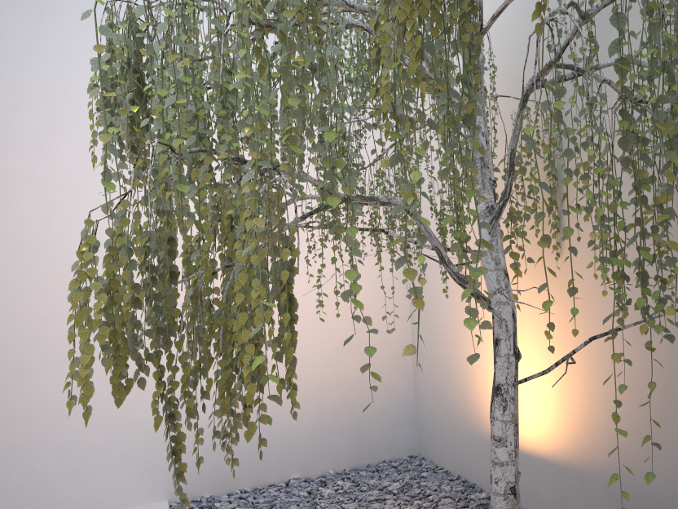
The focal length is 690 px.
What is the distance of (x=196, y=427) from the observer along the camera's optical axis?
1.73m

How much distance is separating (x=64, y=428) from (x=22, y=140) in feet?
4.97

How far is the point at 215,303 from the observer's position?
1795 millimetres

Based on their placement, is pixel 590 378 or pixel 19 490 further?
pixel 19 490

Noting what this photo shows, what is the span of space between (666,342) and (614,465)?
603 mm

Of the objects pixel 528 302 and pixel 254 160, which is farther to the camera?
pixel 528 302

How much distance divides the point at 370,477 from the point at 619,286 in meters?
2.93

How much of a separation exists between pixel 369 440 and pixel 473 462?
0.95 meters

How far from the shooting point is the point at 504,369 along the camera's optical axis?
2164 millimetres

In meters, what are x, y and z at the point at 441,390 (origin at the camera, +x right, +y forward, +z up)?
(0.61, 4.13, -0.82)

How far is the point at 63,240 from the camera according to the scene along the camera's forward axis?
4197 mm

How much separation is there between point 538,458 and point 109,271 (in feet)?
7.08

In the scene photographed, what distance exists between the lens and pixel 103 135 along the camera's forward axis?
149 cm

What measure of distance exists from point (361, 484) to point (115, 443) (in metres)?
1.33

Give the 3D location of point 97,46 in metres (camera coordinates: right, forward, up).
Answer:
(-0.44, 1.50, 0.39)

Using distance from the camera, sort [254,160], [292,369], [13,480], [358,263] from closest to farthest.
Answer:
[292,369], [254,160], [13,480], [358,263]

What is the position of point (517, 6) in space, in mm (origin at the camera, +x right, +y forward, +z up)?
(771, 3085, 1126)

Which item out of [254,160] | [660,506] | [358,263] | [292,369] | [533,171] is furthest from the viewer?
[358,263]

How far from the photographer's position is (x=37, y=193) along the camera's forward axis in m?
4.19

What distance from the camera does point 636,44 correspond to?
7.42 ft

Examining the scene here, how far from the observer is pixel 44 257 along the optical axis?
4.17 m

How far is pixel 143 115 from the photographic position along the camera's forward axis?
2.29 meters

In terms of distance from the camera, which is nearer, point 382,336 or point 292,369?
point 292,369
